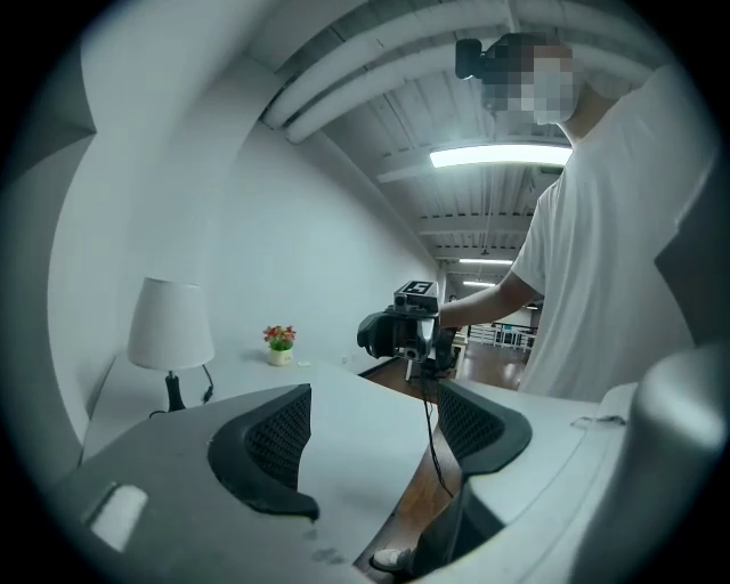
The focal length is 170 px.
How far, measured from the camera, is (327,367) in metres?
0.856

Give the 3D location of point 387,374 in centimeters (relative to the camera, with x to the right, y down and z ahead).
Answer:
(32.9, 126.3, 255.3)

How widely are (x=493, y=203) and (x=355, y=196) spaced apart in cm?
226.0

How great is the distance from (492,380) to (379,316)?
3356 millimetres

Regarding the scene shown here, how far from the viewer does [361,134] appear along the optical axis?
1.445 metres

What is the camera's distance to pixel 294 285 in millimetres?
1305

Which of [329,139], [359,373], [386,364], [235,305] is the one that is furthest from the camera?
[386,364]

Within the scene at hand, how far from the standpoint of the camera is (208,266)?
0.783m

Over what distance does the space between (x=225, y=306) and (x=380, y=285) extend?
6.020 feet

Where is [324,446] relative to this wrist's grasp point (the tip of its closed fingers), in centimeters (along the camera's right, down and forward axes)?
(-11.6, 34.0, 24.3)

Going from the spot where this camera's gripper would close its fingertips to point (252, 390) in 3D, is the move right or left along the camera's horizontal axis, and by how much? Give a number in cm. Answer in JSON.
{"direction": "left", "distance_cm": 42.1}

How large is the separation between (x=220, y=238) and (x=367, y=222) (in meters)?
1.566

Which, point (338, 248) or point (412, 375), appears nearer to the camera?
point (338, 248)

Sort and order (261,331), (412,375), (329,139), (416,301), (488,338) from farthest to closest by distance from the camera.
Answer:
(488,338) > (412,375) > (329,139) > (261,331) > (416,301)

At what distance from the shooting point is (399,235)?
2716mm

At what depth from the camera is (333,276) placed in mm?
1641

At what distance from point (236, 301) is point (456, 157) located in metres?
1.915

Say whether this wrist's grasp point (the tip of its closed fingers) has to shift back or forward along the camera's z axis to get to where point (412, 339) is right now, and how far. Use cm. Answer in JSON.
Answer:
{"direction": "forward", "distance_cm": 18.3}

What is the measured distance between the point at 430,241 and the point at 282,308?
3963 mm

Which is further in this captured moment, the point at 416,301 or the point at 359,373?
the point at 359,373

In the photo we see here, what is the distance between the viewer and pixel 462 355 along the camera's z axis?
7.199 ft

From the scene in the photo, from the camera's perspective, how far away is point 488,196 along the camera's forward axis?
213.0 cm

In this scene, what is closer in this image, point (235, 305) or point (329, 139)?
point (235, 305)

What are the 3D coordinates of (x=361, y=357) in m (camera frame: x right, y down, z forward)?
(-0.069, 0.827, 2.177)

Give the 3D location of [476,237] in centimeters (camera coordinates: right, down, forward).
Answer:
(256.0, -132.7, 351.4)

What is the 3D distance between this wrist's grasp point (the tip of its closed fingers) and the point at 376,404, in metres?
0.602

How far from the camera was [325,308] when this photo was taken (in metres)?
1.600
